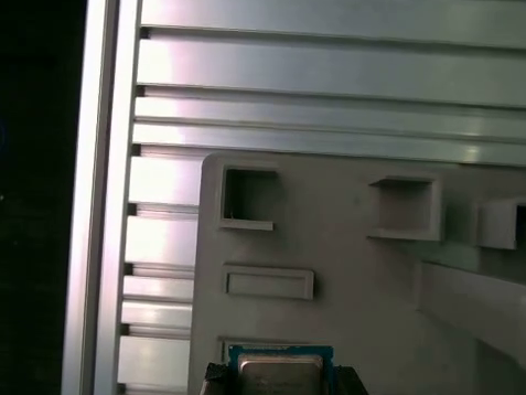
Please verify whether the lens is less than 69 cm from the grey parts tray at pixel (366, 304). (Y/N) Y
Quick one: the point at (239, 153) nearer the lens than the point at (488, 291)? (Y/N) N
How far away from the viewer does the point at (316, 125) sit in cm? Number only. 29.4
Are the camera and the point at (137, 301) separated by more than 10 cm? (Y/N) Y
